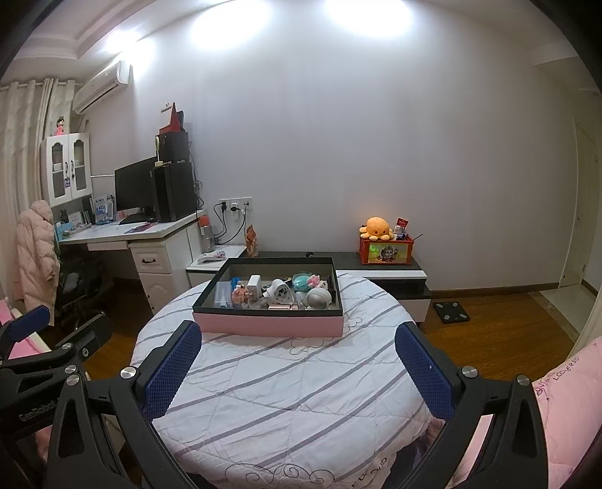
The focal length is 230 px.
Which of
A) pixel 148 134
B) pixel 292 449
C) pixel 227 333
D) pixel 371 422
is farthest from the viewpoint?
pixel 148 134

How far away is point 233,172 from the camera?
4.890 ft

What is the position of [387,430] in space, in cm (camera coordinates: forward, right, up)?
(21.7, 11.6, -21.9)

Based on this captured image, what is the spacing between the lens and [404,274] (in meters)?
1.253

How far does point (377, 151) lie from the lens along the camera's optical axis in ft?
4.379

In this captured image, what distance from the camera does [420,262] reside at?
1.582m

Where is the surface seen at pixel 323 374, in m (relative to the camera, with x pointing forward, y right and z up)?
(0.322, 0.041, -0.179)

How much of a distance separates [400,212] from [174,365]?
162.7 centimetres

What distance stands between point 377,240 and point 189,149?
4.727ft

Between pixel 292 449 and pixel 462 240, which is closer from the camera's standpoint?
pixel 292 449

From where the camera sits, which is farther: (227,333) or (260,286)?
(260,286)

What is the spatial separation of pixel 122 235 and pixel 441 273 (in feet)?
7.588

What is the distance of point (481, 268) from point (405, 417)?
1.943 m

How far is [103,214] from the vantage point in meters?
1.680

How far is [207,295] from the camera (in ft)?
1.555

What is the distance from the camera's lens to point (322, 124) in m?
1.311

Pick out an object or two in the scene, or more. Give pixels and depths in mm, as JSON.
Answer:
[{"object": "grey ball", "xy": [318, 298], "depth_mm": 419}, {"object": "striped white quilt", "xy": [286, 391], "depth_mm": 295}, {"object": "red box", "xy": [384, 245], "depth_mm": 1343}]

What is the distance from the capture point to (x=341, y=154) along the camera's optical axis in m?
1.374
